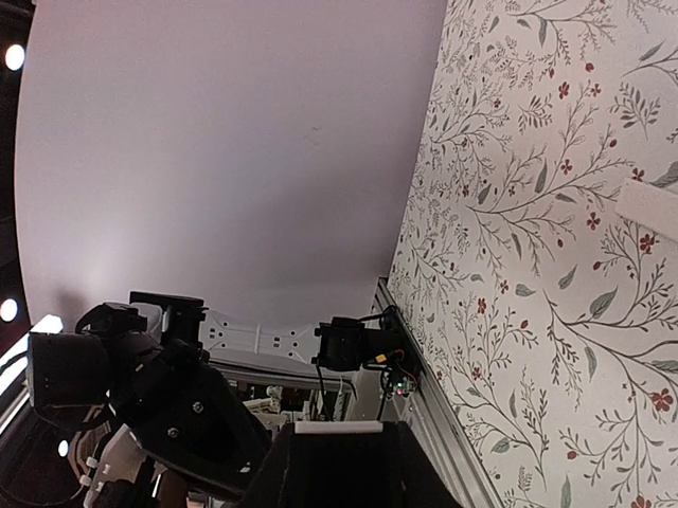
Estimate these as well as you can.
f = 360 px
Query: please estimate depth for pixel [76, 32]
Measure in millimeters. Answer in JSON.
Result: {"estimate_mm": 543}
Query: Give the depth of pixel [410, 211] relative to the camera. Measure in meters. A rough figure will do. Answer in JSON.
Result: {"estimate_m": 0.68}
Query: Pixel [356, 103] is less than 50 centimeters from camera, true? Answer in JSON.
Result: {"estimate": false}
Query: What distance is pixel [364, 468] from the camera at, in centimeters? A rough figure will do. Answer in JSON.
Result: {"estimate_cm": 7}
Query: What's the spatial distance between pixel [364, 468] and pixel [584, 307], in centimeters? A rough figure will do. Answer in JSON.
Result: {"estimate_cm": 25}
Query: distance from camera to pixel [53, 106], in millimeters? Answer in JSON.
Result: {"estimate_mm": 590}
